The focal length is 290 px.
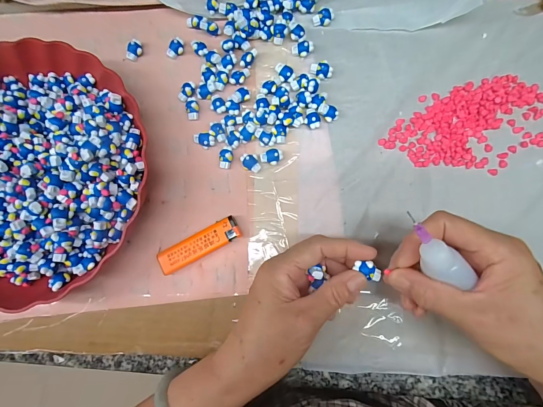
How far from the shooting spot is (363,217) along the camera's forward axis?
276 millimetres

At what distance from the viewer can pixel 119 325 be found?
0.278m

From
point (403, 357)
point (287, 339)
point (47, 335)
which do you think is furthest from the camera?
point (47, 335)

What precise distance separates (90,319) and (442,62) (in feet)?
1.397

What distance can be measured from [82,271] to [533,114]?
441 millimetres

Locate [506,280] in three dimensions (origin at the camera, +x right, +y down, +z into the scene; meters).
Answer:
(0.142, 0.047, 0.176)

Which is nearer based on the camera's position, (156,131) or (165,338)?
(165,338)

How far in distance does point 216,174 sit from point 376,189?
0.516 ft

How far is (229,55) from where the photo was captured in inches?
11.76

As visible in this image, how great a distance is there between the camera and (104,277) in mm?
288

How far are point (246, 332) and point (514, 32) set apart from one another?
38.4 cm

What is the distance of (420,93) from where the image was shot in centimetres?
28.8

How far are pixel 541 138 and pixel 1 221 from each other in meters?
0.505

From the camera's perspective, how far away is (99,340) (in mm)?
280

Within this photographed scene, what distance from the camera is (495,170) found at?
0.896 ft

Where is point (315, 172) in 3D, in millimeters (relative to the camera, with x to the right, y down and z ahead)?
(43, -31, 285)

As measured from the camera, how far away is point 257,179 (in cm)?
29.1

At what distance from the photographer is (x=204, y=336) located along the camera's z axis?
27.1 centimetres

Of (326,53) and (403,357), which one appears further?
(326,53)

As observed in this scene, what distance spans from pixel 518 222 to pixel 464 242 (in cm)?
12.5

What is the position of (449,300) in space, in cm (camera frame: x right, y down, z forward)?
(11.4, 6.2, 18.7)

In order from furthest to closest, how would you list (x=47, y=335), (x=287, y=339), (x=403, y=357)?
(x=47, y=335)
(x=403, y=357)
(x=287, y=339)
